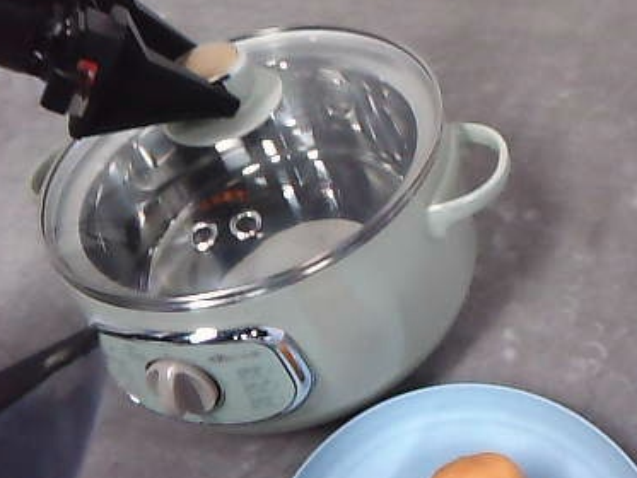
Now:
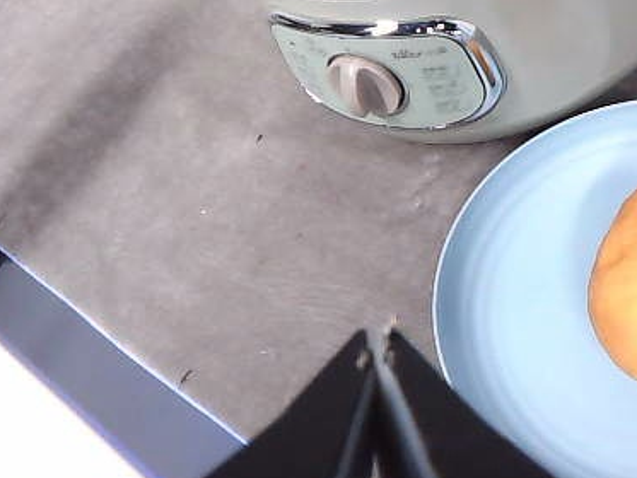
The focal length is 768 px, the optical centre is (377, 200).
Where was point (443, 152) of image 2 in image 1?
[261, 442]
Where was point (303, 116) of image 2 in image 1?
[118, 412]
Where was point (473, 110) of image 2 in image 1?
[286, 404]
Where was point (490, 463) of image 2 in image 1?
on the gripper
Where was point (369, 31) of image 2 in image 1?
[188, 339]
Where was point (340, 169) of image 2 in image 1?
[157, 466]
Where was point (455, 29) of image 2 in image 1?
[266, 335]
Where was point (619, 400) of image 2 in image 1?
out of view
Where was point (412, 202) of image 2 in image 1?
out of view
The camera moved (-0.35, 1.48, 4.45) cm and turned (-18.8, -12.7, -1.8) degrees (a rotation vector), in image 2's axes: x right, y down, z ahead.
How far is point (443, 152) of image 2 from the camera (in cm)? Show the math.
Same point in image 1: (261, 442)
Lens distortion: small
Corrected for the turn = (261, 442) rotated by (18.8, 12.7, 1.8) degrees = (432, 180)
Parallax in y = 180 − 152 = 28 px
Pixels from centre = 180 − 200 = -20 px
Depth = (focal length × move down − pixels from centre × move ahead) / parallax = (768 × 1.48 − (-20) × 4.45) / 28 = (1136.64 − (-89)) / 28 = 1225.64 / 28 = 43.8 cm
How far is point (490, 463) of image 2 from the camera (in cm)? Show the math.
Same point in image 1: it moves with the camera, so can't triangulate
Depth by eye ≈ 8.7 cm
